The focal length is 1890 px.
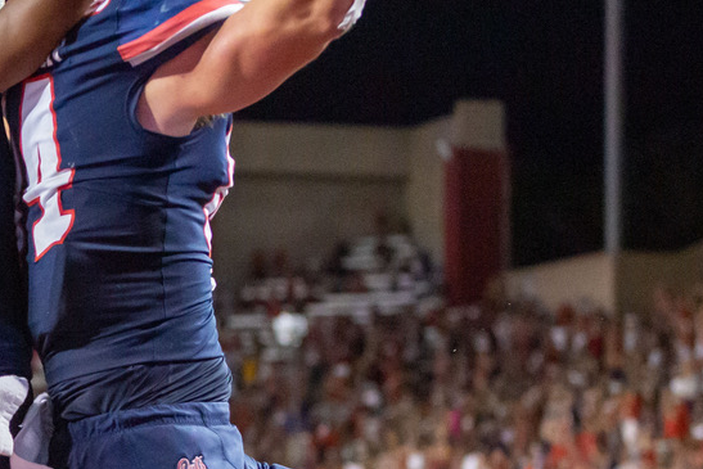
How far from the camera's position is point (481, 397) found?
18.9 metres

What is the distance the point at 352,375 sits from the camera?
21.4m

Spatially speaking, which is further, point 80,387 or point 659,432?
point 659,432

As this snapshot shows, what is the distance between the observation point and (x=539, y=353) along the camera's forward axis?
1987 cm

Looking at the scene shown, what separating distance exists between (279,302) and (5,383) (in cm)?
2150

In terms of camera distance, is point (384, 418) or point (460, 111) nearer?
point (384, 418)

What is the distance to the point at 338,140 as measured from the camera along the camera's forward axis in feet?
87.2

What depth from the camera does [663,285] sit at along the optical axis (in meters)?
20.8

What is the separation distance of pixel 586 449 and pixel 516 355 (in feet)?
11.8

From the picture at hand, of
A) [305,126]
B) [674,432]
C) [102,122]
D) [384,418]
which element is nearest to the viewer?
[102,122]

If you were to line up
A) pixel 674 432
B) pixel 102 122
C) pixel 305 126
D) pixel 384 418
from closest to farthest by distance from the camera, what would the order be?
pixel 102 122, pixel 674 432, pixel 384 418, pixel 305 126

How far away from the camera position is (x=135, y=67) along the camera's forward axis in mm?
3179

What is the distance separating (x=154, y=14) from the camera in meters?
3.20

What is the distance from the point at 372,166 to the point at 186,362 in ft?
77.4

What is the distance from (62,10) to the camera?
10.3ft

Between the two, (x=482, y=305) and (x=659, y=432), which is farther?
(x=482, y=305)

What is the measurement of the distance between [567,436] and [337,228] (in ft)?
33.8

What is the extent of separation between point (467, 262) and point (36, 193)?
22.5 m

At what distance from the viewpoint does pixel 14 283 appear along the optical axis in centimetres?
346

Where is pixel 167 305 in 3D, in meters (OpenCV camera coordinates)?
(-0.32, 0.12, 3.24)

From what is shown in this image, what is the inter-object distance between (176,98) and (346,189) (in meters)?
23.7

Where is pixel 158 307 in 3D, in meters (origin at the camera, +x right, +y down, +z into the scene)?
(-0.33, 0.13, 3.23)

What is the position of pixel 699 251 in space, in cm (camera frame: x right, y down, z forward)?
(389, 18, 2145)
